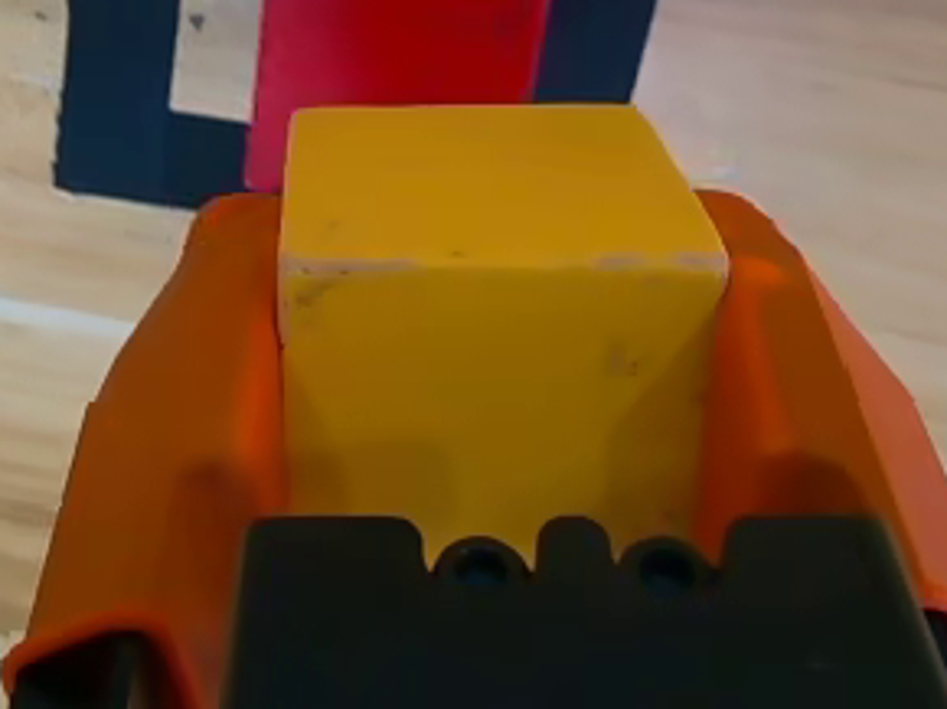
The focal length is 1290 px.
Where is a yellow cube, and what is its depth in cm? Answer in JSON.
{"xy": [504, 272], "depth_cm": 12.0}
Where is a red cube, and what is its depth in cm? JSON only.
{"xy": [403, 1], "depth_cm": 18.0}
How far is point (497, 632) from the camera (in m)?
0.07
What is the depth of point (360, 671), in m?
0.07
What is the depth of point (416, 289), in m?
0.12
